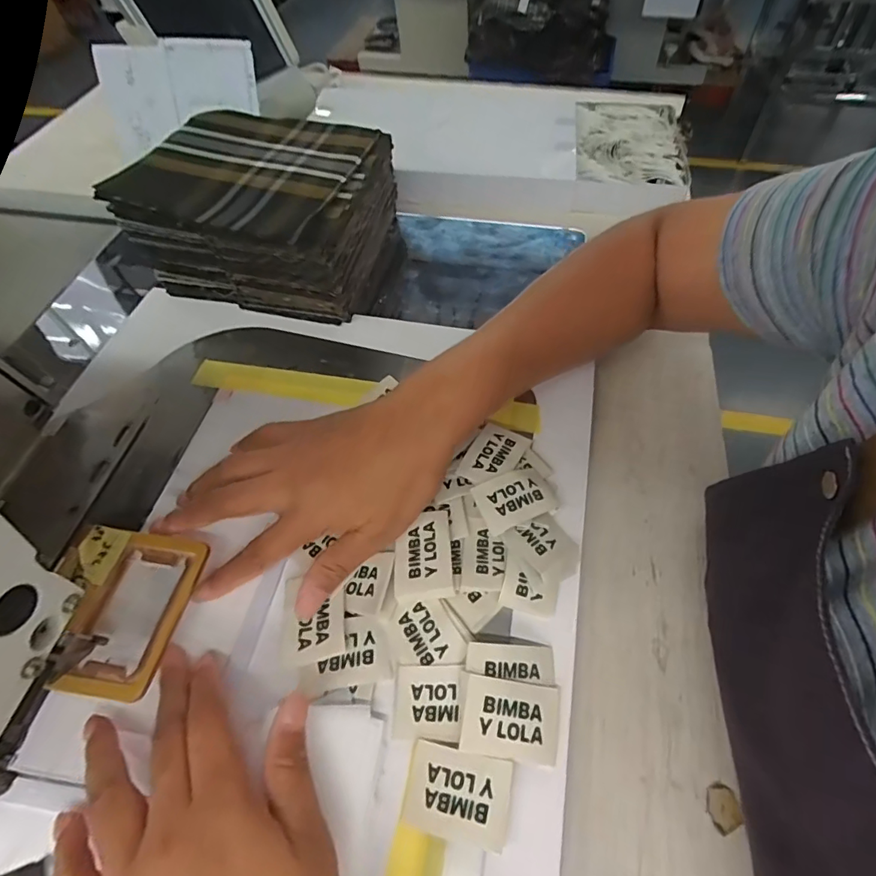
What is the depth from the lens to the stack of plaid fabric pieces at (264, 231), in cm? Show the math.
Edge pixels: (95, 198), (398, 235)
Real span across the view ≈ 25.8 cm
Span in pixels = √((398 − 95)² + (235 − 198)²) = 305 px
Focal length ≈ 480 px
Depth = focal length × real span ÷ span in pixels = 480 × 25.8 ÷ 305 = 40.6 cm
